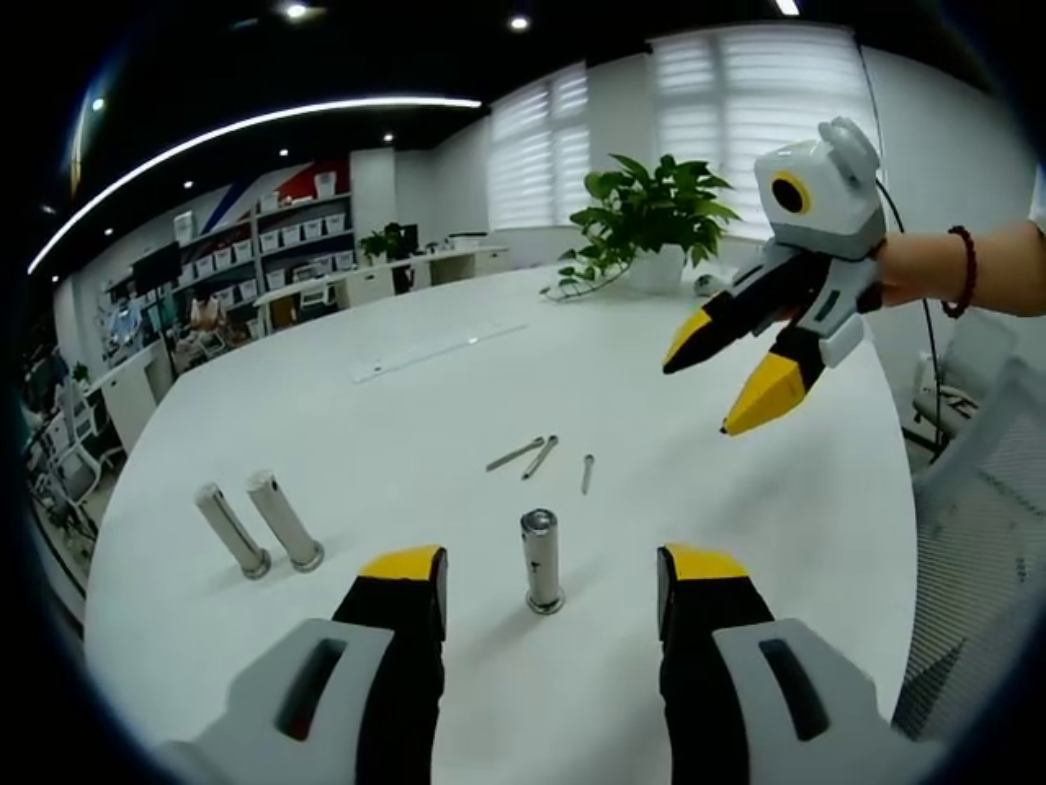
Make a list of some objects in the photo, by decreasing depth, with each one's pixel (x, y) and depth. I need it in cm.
- white storage bin: [291, 234]; 340.6 cm
- white window blind: [538, 156]; 301.5 cm
- green potted plant: [646, 224]; 68.6 cm
- silver metal cylinder: [304, 551]; 15.5 cm
- silver metal cylinder: [538, 527]; 12.0 cm

